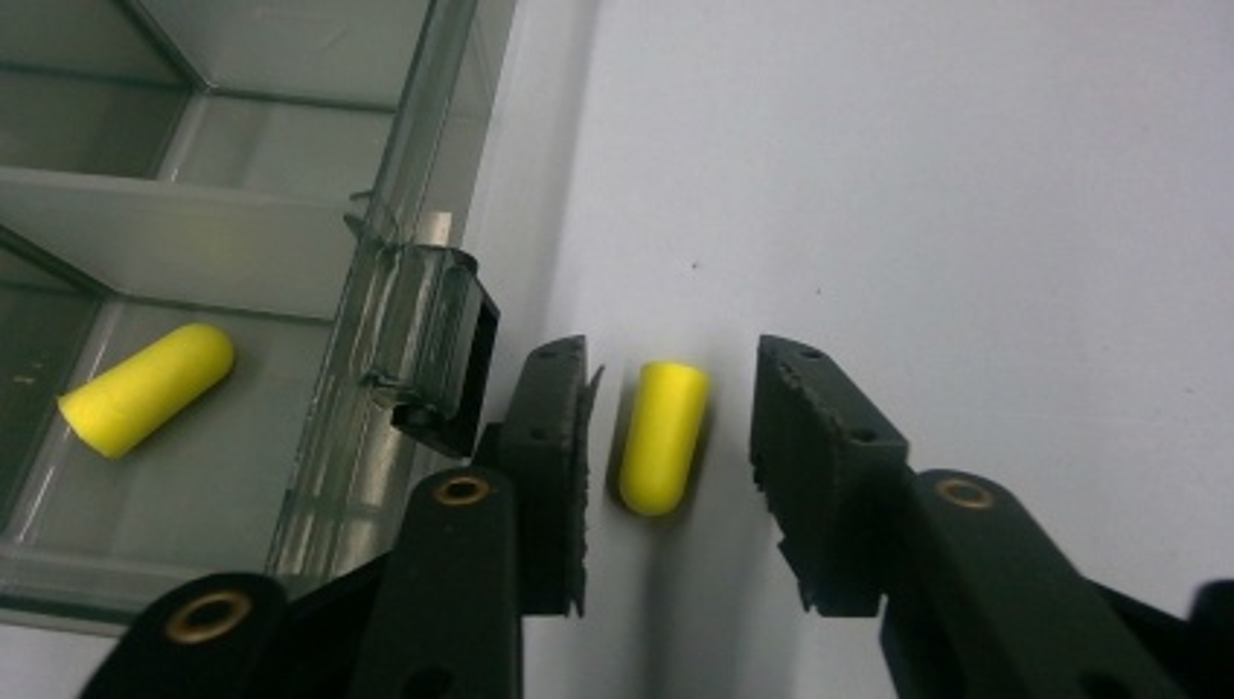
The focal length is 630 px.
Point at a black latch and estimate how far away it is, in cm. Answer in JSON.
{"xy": [438, 385], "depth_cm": 8.7}
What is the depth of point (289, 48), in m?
0.12
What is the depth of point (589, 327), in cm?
12.2
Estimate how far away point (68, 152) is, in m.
0.11
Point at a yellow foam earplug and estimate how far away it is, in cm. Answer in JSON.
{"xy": [662, 438], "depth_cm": 10.4}
